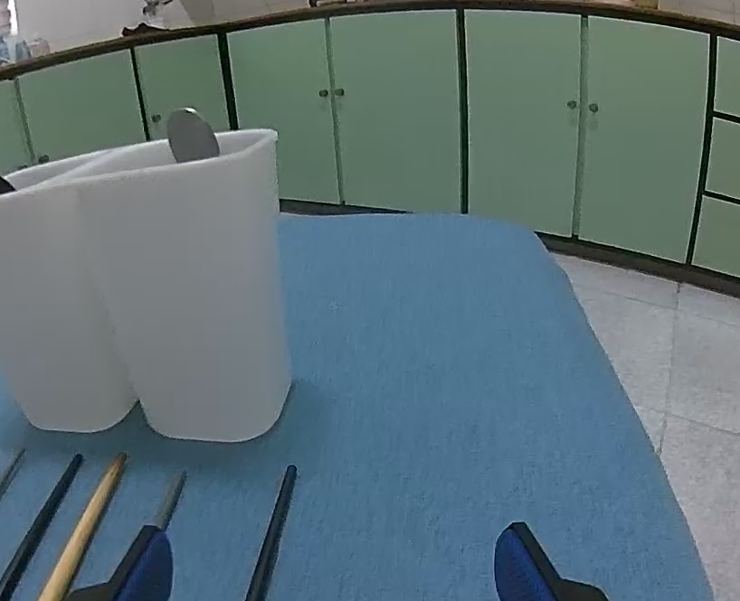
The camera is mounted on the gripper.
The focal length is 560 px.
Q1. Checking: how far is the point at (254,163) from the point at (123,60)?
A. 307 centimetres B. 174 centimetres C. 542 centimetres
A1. B

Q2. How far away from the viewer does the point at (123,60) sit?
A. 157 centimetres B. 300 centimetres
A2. A

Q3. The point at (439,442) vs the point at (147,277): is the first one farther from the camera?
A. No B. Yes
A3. B

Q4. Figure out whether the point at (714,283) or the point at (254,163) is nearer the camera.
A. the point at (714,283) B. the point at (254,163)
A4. B

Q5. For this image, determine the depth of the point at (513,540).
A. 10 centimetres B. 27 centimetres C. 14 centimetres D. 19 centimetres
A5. A

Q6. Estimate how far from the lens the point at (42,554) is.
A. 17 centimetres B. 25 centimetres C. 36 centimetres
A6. A

